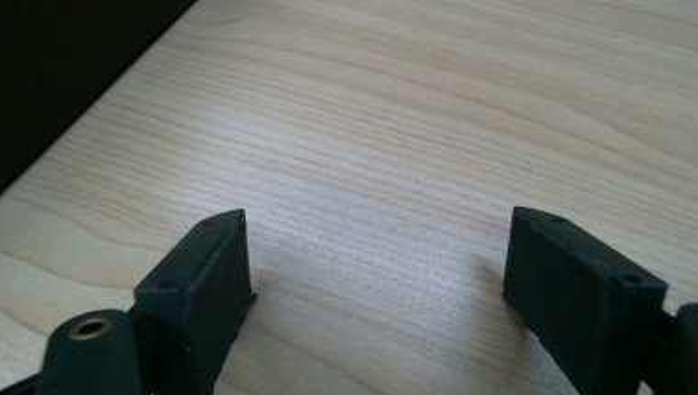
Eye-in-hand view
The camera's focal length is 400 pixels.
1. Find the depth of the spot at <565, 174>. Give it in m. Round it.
roughly 0.13 meters
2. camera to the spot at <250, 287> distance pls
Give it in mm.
roughly 101 millimeters
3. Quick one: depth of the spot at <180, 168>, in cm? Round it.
roughly 12 centimeters
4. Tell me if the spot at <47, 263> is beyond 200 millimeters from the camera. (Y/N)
N
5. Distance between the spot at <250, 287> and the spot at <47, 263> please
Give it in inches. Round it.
roughly 2 inches
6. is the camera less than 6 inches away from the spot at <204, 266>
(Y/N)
Y
